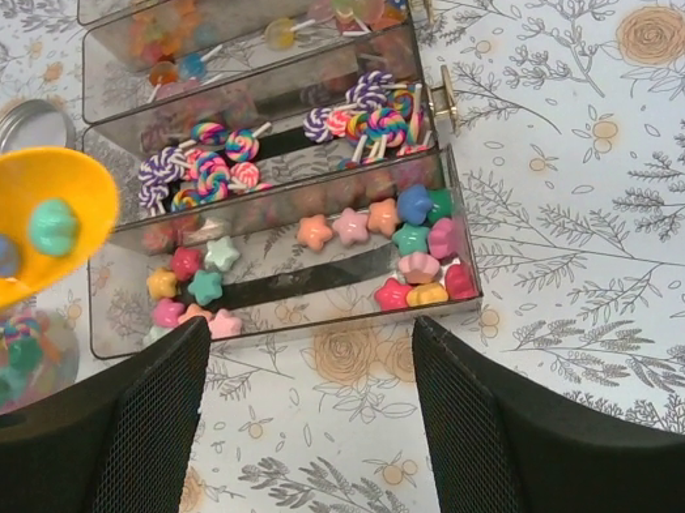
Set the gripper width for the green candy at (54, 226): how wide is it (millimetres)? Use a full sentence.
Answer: The green candy at (54, 226) measures 20 mm across.
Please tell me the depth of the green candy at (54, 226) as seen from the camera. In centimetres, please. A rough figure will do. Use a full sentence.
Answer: The camera is separated from the green candy at (54, 226) by 20 cm.
